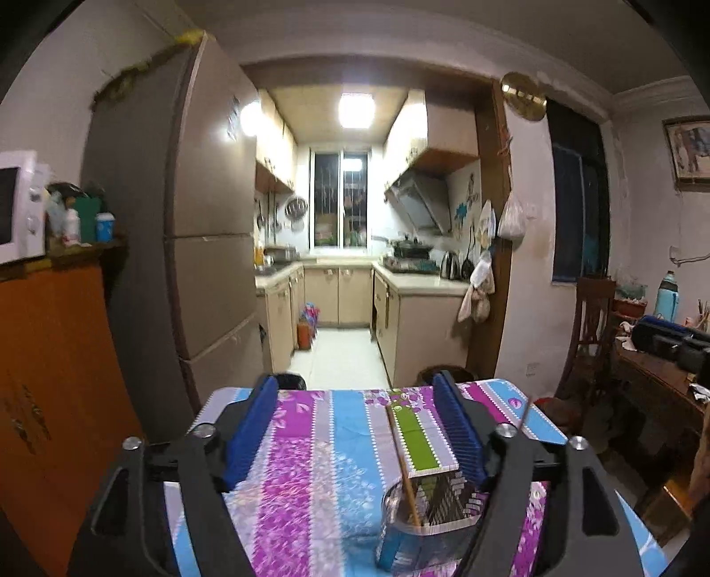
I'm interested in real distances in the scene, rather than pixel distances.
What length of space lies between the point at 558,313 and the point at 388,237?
91.55 inches

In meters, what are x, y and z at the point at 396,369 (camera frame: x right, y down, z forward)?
(0.288, 0.448, 1.775)

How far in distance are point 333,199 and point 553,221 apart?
2729 mm

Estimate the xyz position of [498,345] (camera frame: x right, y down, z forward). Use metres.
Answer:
(0.844, 0.254, 1.424)

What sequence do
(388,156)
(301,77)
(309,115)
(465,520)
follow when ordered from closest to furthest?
(465,520) → (301,77) → (309,115) → (388,156)

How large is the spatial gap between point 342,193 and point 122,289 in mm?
3141

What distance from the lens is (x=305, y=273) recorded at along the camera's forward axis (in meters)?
3.046

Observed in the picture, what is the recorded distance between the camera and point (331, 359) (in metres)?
2.479

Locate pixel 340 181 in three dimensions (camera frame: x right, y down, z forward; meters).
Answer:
(-0.172, -1.581, 3.349)

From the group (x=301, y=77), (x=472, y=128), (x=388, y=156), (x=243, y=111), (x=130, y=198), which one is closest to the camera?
(x=130, y=198)

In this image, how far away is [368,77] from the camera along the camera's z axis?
3.913ft

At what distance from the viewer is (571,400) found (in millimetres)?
1395

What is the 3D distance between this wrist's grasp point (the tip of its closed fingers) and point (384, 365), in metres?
2.167

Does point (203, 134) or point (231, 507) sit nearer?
point (231, 507)

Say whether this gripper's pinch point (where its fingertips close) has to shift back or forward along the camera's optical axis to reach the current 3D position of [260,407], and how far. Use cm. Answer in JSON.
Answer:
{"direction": "back", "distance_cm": 2.7}

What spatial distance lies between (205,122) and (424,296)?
1443 millimetres

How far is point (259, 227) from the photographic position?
9.636 ft

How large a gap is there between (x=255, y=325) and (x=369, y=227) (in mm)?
2600

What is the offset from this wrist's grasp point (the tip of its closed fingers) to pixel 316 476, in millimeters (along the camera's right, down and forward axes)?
(-60, 247, 244)

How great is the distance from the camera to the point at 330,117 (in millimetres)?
2338

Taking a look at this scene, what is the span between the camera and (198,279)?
2.388ft

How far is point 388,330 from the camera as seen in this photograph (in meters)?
2.005

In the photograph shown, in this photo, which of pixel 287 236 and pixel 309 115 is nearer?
pixel 309 115

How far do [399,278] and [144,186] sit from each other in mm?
1669

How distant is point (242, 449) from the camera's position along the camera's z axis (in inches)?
3.20

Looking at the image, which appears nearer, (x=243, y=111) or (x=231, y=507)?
(x=231, y=507)

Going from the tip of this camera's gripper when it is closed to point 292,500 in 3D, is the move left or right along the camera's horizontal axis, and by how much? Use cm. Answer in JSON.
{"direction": "left", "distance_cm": 9.0}
